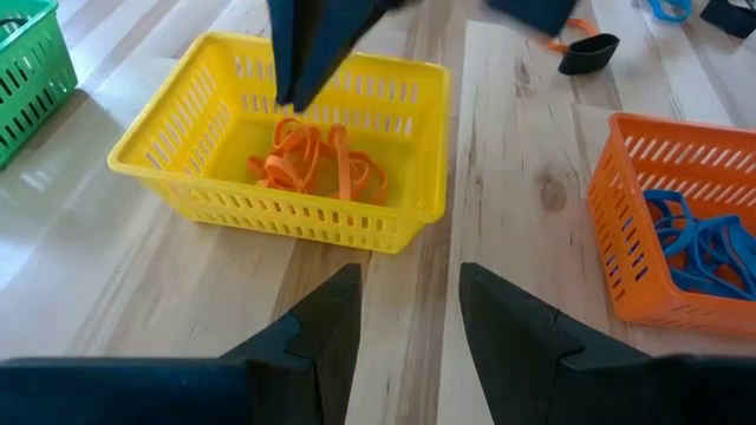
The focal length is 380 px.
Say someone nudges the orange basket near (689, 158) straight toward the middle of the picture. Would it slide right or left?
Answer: left
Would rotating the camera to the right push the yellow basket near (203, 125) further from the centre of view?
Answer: yes
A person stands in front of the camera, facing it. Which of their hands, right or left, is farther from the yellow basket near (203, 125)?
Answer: left
